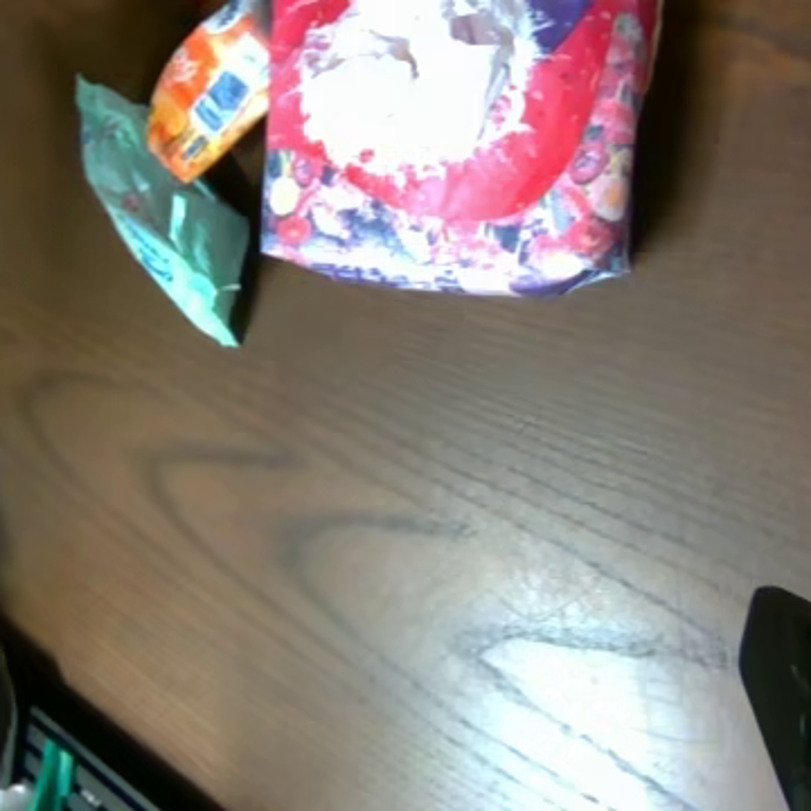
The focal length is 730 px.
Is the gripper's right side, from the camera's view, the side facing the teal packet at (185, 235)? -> no
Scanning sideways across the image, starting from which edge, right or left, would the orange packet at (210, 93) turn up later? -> right
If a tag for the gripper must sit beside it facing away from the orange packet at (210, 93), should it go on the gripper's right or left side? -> right
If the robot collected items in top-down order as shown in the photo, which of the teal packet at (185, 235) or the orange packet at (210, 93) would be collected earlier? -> the orange packet
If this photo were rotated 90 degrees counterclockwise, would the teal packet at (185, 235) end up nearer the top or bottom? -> bottom
